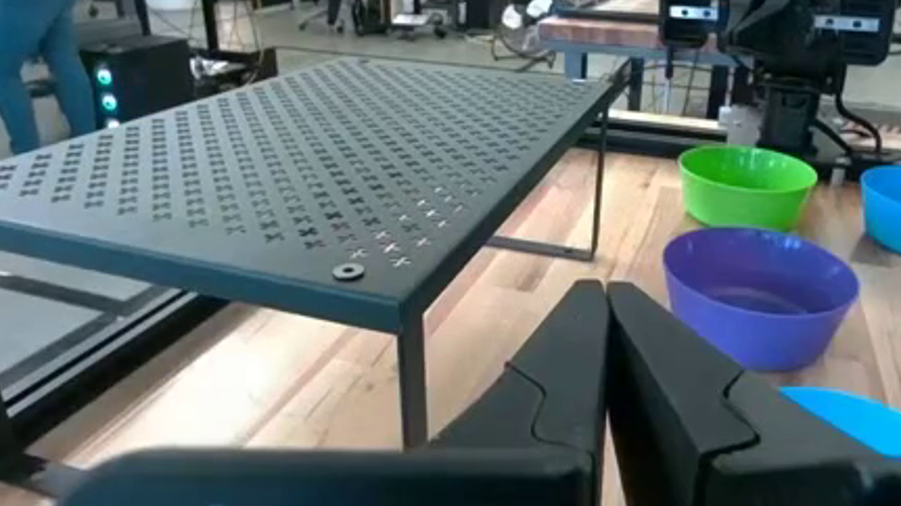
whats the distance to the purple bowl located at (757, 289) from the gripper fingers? 16 inches
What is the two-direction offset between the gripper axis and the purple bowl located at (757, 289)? right: 5 inches, down: 7 inches
